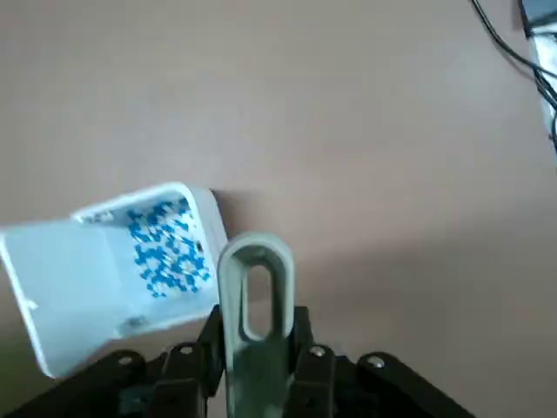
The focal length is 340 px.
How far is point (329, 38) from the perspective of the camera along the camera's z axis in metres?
0.460

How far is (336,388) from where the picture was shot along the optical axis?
0.307 ft

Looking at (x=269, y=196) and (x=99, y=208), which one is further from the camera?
(x=269, y=196)

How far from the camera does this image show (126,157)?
483 millimetres

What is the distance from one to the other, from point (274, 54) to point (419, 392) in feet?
1.522

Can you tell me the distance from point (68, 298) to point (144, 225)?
18.0cm

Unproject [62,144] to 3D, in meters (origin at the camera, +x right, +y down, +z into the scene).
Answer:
(-0.316, -0.101, 0.486)

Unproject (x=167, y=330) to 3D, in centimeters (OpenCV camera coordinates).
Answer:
(-16.7, 17.3, 49.8)

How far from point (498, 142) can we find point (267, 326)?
41.2cm

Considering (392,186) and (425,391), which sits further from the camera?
(392,186)

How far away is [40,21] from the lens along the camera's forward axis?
476 millimetres

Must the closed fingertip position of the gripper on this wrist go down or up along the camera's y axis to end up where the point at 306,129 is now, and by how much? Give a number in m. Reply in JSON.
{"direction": "up", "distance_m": 0.168}

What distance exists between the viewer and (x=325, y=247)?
0.479 metres

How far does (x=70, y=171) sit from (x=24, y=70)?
6.17 inches

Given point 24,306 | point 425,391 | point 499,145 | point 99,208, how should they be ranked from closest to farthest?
point 425,391, point 24,306, point 99,208, point 499,145

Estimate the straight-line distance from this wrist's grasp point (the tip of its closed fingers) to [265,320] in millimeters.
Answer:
347

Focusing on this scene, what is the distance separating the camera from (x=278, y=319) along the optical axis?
14.8 cm

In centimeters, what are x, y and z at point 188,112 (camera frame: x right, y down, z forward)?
(-12.9, -14.3, 47.5)

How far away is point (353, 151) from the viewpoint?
0.468 meters

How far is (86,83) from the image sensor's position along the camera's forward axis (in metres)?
0.479

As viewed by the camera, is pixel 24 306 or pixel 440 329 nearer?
pixel 24 306

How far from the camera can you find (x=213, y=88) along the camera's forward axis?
47.1 centimetres

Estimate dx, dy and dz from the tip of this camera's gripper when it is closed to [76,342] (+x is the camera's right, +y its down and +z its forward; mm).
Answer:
(-180, 69, 154)

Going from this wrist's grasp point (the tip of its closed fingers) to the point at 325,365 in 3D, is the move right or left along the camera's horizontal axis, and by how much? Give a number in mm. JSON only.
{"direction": "right", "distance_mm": 22}

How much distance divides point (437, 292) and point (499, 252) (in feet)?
0.333

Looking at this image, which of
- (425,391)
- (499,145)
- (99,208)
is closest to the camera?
(425,391)

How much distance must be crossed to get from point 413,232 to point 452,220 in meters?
0.055
